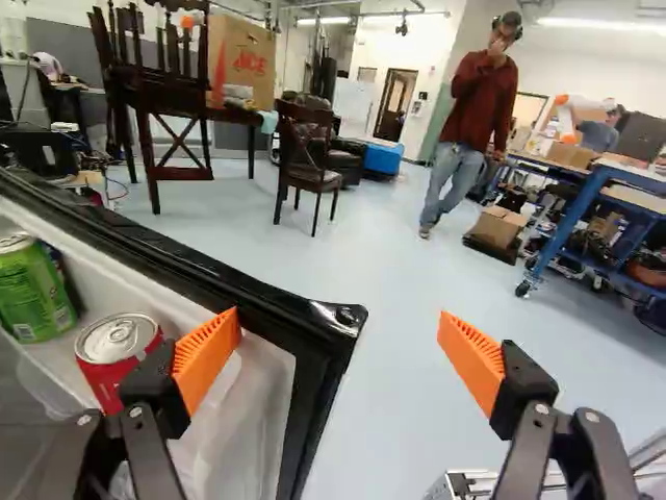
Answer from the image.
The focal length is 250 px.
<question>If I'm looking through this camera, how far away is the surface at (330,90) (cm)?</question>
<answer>about 404.2 centimetres</answer>
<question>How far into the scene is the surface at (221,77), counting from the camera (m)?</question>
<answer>about 1.955 metres</answer>
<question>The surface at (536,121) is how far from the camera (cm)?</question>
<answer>about 565.5 centimetres</answer>
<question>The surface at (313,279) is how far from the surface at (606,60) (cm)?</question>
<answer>about 745.2 centimetres</answer>
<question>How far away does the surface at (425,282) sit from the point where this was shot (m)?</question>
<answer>about 1.758 metres</answer>
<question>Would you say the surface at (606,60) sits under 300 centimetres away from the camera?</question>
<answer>no</answer>
